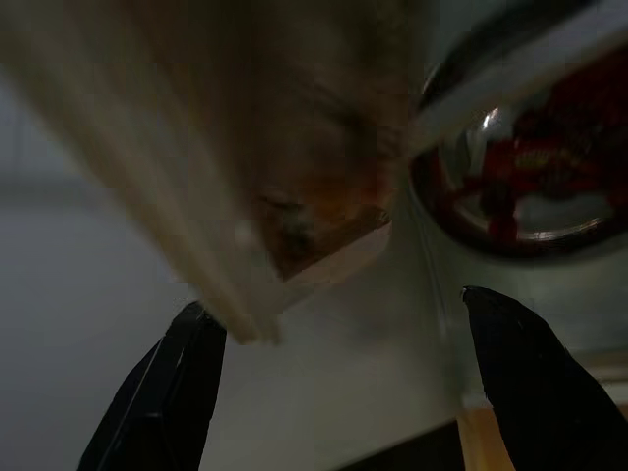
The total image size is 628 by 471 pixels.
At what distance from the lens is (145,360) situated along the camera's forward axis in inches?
3.03

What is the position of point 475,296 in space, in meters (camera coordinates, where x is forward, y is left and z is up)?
(0.105, -0.043, -0.018)

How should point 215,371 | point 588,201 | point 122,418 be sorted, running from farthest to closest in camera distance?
point 588,201, point 215,371, point 122,418

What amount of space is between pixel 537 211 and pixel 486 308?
7.53 inches

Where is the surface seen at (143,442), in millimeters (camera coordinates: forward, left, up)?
(64, 27, -34)

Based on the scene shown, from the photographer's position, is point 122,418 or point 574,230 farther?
point 574,230

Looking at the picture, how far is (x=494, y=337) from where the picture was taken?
9.3cm

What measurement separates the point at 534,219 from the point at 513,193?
2.2 cm

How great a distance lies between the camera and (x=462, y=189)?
28.1 cm

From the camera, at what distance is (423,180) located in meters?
0.28

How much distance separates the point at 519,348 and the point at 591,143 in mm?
216

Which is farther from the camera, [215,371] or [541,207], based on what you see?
[541,207]

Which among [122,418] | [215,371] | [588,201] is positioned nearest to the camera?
[122,418]

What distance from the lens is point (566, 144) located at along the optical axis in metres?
0.25

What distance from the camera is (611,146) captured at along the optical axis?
235 mm

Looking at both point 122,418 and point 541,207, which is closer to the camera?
point 122,418

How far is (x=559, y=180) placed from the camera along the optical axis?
25.0cm

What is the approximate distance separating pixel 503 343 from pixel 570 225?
0.20 m

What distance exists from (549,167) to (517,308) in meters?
0.20

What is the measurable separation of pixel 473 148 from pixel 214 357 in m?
0.25

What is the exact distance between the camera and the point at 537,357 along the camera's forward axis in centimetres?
7.5

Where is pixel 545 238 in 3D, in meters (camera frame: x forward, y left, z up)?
(0.249, -0.145, -0.006)

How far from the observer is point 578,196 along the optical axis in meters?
0.24
